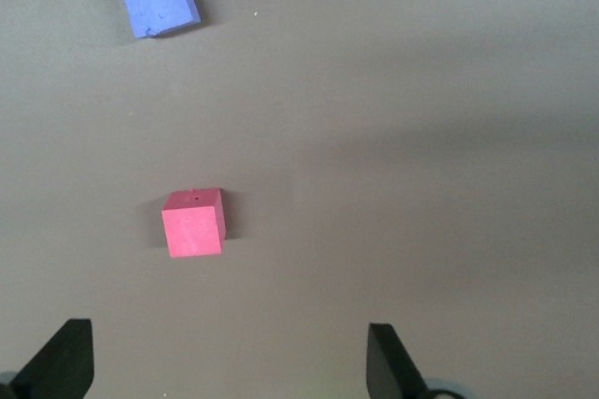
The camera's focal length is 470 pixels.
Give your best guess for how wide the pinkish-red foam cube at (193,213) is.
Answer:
Approximately 0.066 m.
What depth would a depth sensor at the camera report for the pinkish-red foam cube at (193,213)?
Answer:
0.518 m from the camera.
